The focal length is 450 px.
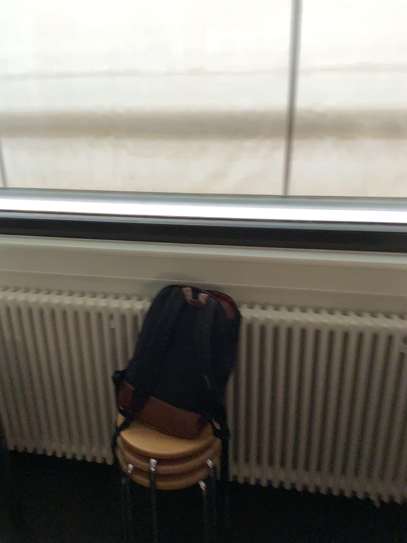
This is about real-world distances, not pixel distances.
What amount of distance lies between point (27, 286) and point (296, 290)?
1.05m

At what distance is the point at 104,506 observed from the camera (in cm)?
181

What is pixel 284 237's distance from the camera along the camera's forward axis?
1590 millimetres

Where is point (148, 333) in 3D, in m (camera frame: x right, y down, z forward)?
(-0.17, 0.21, 1.42)

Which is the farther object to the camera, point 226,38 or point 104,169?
point 104,169

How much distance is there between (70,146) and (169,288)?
793mm

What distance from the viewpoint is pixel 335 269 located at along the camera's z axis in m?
1.49

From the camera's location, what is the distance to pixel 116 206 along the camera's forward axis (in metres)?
1.75

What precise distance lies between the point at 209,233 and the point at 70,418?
98 cm

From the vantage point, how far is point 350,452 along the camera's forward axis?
1723 mm

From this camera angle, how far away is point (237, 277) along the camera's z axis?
1563 mm

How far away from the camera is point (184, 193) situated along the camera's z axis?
1797 mm

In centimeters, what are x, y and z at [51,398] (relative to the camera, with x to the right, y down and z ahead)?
(-62, 55, 186)

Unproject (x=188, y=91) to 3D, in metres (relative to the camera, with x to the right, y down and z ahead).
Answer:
(-0.05, -0.64, 1.66)

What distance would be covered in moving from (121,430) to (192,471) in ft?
0.86

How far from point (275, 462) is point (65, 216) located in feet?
4.13

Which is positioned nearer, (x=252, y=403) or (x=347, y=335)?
(x=347, y=335)

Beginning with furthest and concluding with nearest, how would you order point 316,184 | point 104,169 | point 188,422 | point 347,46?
point 104,169
point 316,184
point 347,46
point 188,422

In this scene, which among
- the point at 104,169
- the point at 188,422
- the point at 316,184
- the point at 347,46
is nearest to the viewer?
the point at 188,422

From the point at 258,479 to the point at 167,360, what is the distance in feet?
2.59

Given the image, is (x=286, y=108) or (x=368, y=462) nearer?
(x=286, y=108)

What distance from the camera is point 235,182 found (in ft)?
5.74

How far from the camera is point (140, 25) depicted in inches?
63.4
